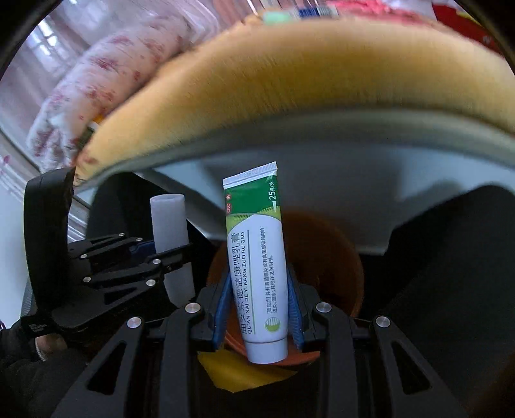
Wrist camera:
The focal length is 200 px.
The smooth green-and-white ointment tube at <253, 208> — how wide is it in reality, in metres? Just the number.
0.030
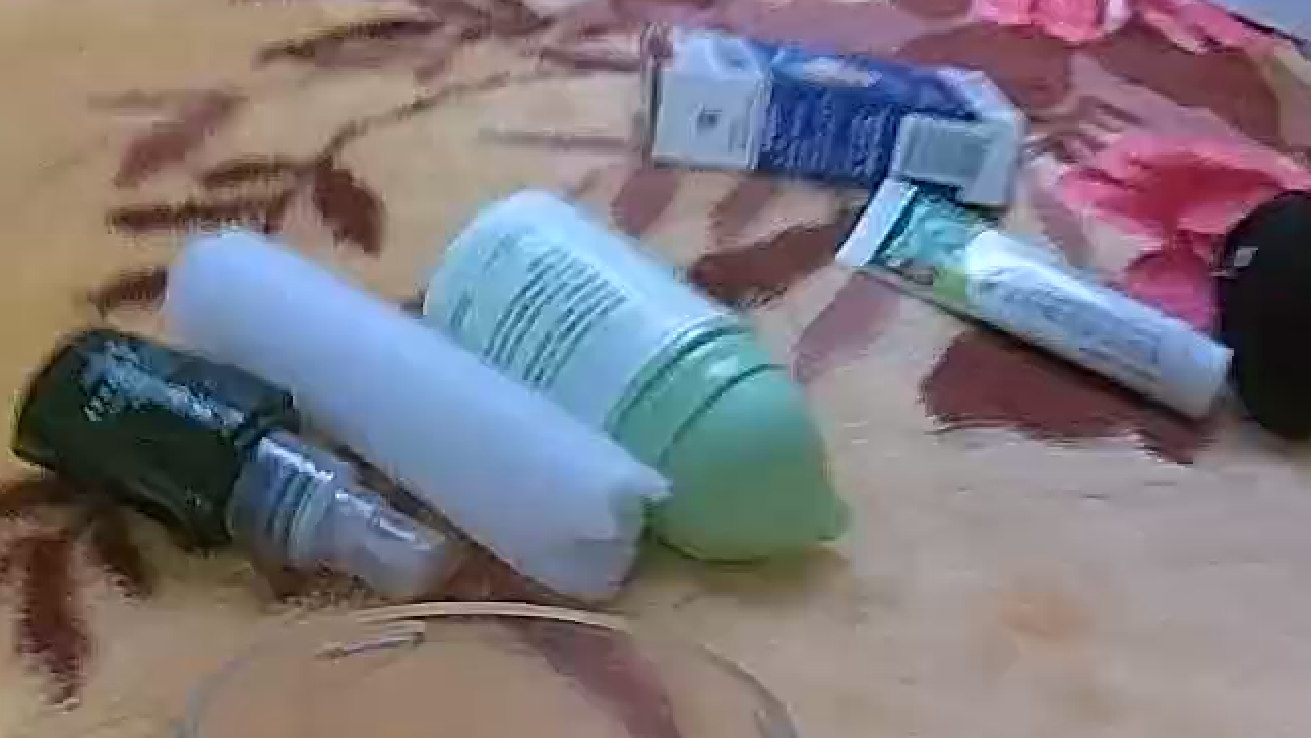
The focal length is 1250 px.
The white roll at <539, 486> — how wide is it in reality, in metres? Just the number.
0.028
